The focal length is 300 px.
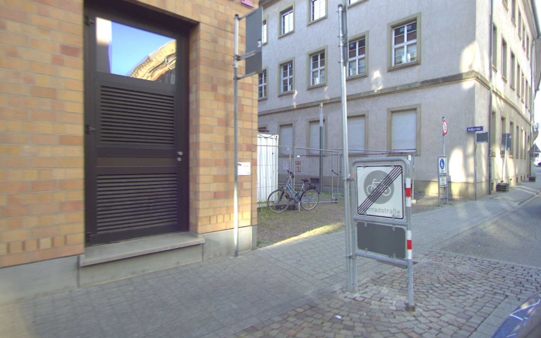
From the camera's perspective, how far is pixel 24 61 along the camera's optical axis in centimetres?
330

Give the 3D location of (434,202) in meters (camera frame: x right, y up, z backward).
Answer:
(6.23, -1.24, -11.45)

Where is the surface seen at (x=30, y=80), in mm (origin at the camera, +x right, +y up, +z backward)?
(-2613, 931, -3342)

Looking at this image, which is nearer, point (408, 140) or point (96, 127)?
point (96, 127)

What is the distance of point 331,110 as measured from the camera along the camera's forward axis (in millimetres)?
18182

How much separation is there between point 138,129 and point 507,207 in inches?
461

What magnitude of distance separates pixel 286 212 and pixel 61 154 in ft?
20.7

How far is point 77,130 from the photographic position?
364 cm

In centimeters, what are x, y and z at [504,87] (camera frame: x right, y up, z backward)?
(1292, 435, -1647)

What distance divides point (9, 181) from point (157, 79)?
7.28 ft

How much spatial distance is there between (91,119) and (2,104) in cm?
94

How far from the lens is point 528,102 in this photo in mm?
24402

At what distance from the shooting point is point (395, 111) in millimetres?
15392

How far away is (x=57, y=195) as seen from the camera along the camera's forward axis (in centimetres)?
352

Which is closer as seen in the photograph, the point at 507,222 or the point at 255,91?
the point at 255,91

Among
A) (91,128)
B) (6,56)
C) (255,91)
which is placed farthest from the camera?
(255,91)

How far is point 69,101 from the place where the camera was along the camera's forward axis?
358cm

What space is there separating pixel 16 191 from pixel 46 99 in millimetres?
1005

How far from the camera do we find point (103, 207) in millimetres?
4167

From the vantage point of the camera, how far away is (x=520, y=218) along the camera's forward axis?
8200 mm

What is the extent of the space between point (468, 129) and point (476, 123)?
0.38 metres

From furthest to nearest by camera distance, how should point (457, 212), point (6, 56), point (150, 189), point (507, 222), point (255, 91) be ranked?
point (457, 212) > point (507, 222) > point (255, 91) > point (150, 189) > point (6, 56)

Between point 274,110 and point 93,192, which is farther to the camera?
point 274,110
